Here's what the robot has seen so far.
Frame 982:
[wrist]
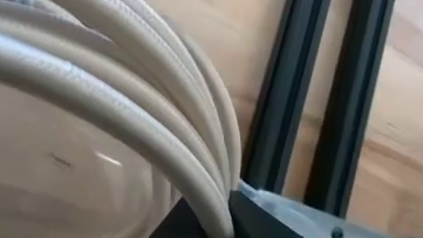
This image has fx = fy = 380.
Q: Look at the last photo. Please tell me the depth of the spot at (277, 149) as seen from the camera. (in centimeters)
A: about 23.2 cm
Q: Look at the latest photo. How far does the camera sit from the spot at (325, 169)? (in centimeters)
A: about 25.8 cm
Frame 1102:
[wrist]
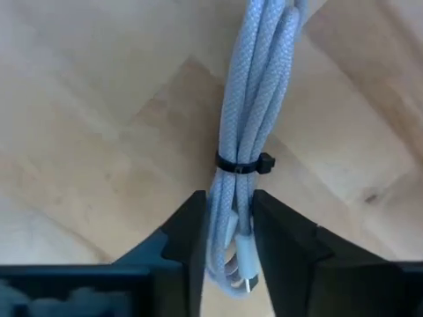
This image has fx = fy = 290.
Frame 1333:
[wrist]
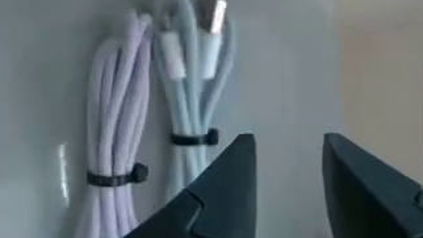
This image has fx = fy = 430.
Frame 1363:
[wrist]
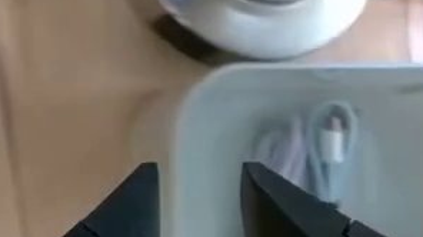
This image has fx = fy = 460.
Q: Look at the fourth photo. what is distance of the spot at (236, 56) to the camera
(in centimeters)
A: about 20.5 cm
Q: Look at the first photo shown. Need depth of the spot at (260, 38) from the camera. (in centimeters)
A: about 25.5 cm
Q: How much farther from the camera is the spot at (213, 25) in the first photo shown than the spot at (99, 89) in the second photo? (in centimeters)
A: 13.8 cm
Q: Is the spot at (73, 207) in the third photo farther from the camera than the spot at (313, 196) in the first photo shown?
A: no
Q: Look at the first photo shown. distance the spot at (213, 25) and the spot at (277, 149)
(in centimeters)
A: about 8.5 cm
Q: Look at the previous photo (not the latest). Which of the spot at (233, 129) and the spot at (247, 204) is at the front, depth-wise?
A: the spot at (247, 204)
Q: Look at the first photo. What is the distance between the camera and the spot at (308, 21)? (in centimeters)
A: about 25.4 cm
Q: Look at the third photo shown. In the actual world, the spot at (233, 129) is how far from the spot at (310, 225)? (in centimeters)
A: about 6.1 cm
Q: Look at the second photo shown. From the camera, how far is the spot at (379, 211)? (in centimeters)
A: about 12.9 cm
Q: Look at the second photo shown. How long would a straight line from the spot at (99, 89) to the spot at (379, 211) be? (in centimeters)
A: about 12.8 cm
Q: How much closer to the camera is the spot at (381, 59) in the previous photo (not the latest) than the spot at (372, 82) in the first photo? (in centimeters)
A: 10.7 cm
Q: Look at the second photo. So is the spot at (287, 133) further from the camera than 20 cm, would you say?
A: no
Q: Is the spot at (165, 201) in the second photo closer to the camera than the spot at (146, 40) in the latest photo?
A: yes
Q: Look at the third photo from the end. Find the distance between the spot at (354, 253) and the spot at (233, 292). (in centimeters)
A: about 7.0 cm
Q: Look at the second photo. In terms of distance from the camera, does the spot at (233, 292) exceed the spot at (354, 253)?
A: yes
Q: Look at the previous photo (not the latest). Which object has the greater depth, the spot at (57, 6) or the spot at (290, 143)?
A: the spot at (290, 143)
